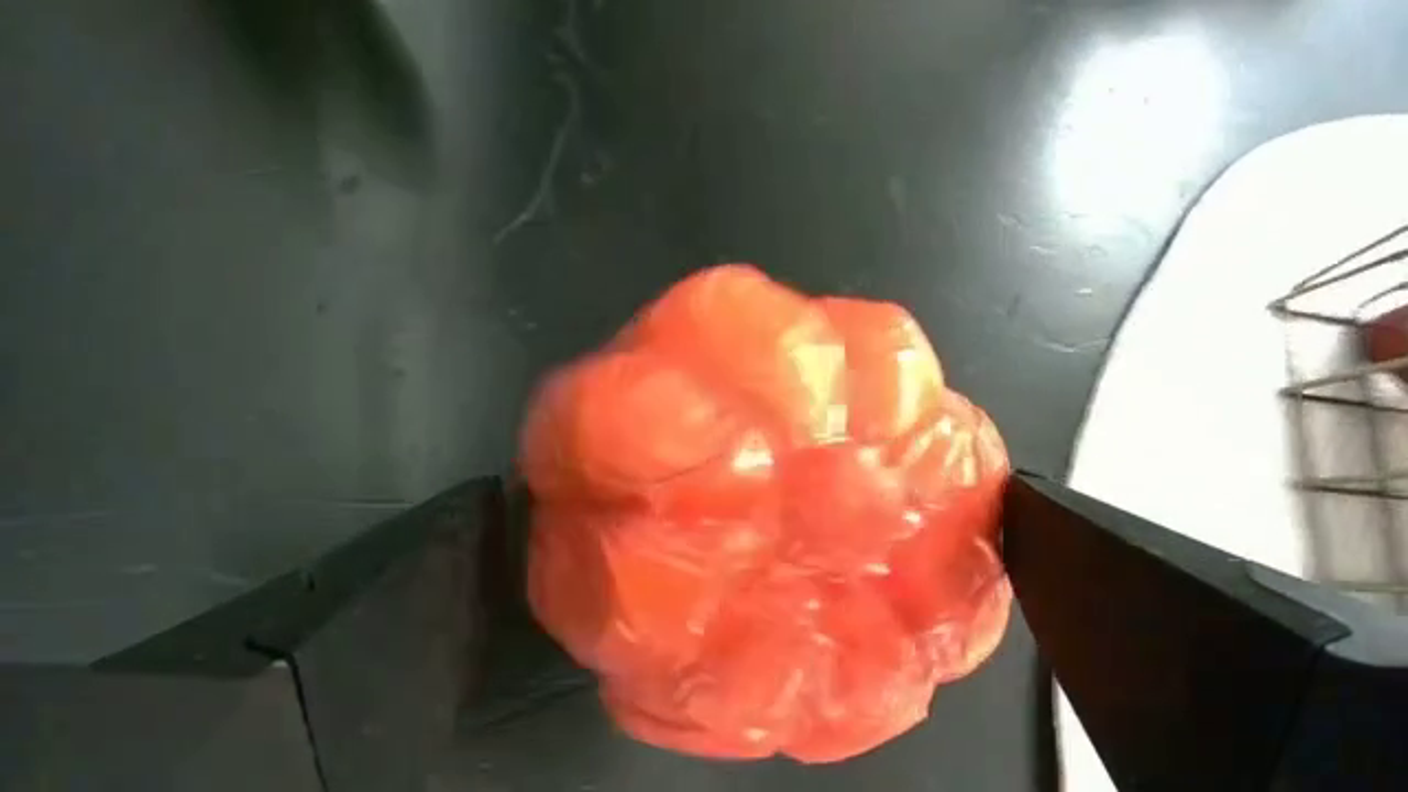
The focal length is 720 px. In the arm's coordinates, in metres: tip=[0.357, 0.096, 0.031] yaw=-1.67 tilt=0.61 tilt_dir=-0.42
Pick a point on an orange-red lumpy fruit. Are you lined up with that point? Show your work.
Orange-red lumpy fruit: at (760, 518)
Where the gripper would land if lowered vertically: (768, 512)
Gap right in the picture ≈ -0.004 m
Gap up in the picture ≈ -0.001 m
Picture right, in the arm's axes = (cos(yaw), sin(yaw)) = (cos(-1.67), sin(-1.67)) = (-0.099, -0.995)
Picture up, in the arm's axes = (-sin(yaw), cos(yaw)) = (0.995, -0.099)
Move = gap right × picture right + gap up × picture up = -0.004 × (-0.099, -0.995) + (-0.001) × (0.995, -0.099) = (-0.001, 0.004) m
Target = tip + move = (0.357, 0.096) + (-0.001, 0.004) = (0.356, 0.100) m
Length of the move = √((-0.001)² + 0.004²) = 0.004 m
Lined up (within 0.02 m)? 0.004 < 0.02, so yes
